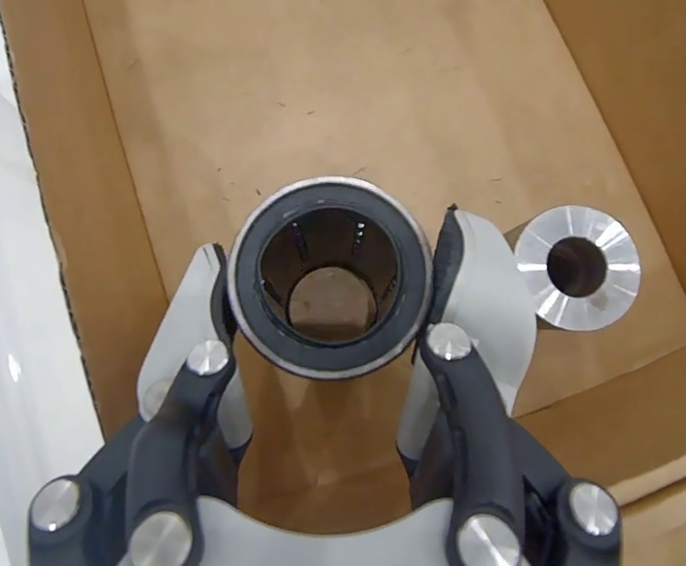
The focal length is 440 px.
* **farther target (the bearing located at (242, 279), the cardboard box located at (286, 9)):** The cardboard box
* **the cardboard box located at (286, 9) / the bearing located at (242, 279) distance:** 146 millimeters
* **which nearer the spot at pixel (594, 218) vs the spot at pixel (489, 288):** The spot at pixel (489, 288)
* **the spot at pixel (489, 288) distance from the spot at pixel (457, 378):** 26 millimeters
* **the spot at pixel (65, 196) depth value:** 130 millimeters
